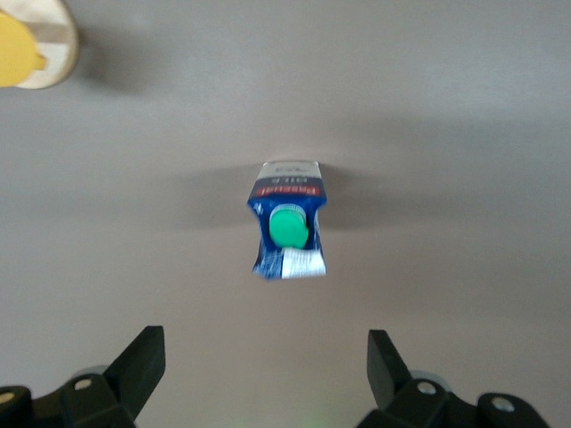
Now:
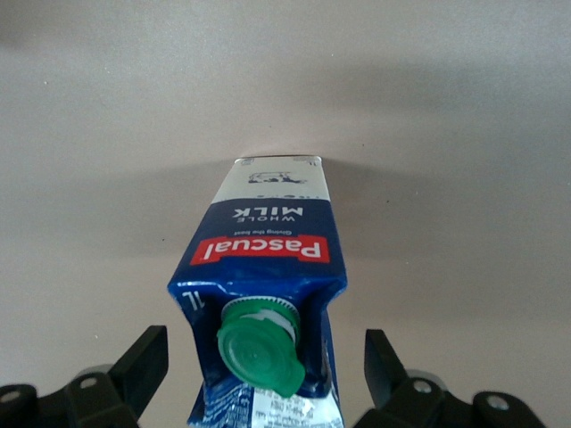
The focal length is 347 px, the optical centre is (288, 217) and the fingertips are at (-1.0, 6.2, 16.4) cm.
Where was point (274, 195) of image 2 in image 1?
[291, 175]
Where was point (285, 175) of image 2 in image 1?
[297, 168]
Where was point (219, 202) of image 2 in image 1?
[262, 178]
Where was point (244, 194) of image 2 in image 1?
[274, 175]
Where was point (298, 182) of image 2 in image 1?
[304, 171]
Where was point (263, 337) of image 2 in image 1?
[290, 220]
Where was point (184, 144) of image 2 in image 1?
[231, 153]
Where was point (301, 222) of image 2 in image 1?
[306, 183]
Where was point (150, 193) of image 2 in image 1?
[207, 184]
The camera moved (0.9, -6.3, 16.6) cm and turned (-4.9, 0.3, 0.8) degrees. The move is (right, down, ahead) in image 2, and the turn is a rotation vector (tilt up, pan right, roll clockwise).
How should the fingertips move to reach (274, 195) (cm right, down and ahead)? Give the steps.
Match in image 1: (291, 175)
Lens distortion: small
With the camera's turn undone = (291, 175) rotated by (4.9, -0.3, -0.8) degrees = (288, 144)
Parallax in y = 144 - 195 = -51 px
Pixels from centre = 144 - 217 = -73 px
Depth = (focal length * move down - pixels from centre * move ahead) / parallax = (347 * (-6.3) - (-73) * 16.6) / (-51) = (-2186.1 - (-1211.8)) / (-51) = -974.3 / (-51) = 19.1 cm
Right of the camera = (x - centre x) * depth / focal length = (274 - 288) * 19.1 / 347 = -0.8 cm
Down from the camera = (y - centre y) * depth / focal length = (195 - 217) * 19.1 / 347 = -1.2 cm
Offset = (right, down, depth) - fingertips = (-0.8, -1.2, 19.1) - (-1.0, 6.2, 16.4) = (0.2, -7.4, 2.7) cm
Between the fingers? no
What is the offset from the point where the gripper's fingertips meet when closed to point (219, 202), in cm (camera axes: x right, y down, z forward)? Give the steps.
Match in image 1: (262, 178)
Lens distortion: small
With the camera's turn undone = (262, 178) rotated by (4.9, -0.3, -0.8) degrees = (259, 148)
Parallax in y = 148 - 202 = -54 px
Pixels from centre = 148 - 217 = -69 px
Depth = (focal length * move down - pixels from centre * move ahead) / parallax = (347 * (-6.3) - (-69) * 16.6) / (-54) = (-2186.1 - (-1145.4)) / (-54) = -1040.7 / (-54) = 19.3 cm
Right of the camera = (x - centre x) * depth / focal length = (219 - 288) * 19.3 / 347 = -3.8 cm
Down from the camera = (y - centre y) * depth / focal length = (202 - 217) * 19.3 / 347 = -0.8 cm
Offset = (right, down, depth) - fingertips = (-3.8, -0.8, 19.3) - (-1.0, 6.2, 16.4) = (-2.8, -7.0, 2.9) cm
Between the fingers? no
